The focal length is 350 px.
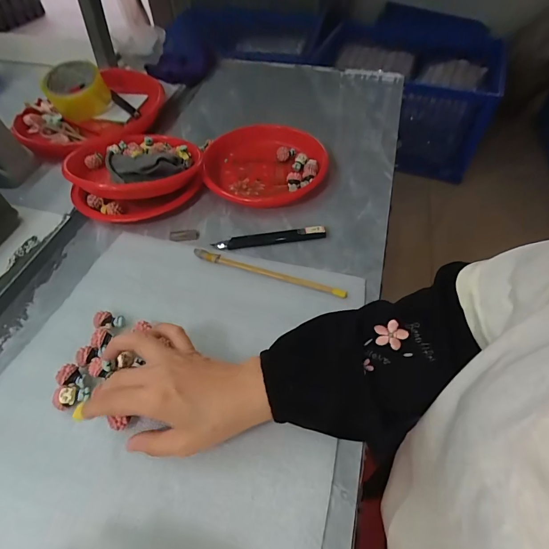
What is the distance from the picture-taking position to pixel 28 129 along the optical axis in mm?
611

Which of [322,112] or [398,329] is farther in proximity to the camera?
[322,112]

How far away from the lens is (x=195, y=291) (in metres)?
0.394

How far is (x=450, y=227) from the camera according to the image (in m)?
1.786

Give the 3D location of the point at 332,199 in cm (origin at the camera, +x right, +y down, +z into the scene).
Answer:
(7.8, -10.2, 47.7)

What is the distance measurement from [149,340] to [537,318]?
10.97 inches

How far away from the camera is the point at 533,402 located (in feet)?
0.631

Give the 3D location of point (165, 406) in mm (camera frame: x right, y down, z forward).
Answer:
(-79, 95, 255)

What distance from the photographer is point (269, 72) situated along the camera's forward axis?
30.60 inches

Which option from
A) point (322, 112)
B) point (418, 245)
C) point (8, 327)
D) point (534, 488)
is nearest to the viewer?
point (534, 488)

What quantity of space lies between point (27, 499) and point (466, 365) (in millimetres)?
358

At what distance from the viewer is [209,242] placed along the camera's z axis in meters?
0.449

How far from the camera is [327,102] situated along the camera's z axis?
0.824 meters

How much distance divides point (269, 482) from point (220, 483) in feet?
0.131

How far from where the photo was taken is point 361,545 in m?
0.424

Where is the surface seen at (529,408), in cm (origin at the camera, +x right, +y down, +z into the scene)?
(13.9, 7.3, 19.2)

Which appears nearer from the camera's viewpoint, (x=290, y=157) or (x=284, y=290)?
(x=284, y=290)

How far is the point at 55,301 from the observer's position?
400 millimetres

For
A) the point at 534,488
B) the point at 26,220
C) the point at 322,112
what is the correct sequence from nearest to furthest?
the point at 534,488 < the point at 26,220 < the point at 322,112

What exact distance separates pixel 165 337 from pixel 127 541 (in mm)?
151

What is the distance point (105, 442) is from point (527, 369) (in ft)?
1.048

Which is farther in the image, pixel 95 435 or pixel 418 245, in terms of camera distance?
pixel 418 245

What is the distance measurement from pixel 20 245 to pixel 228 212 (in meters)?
0.268
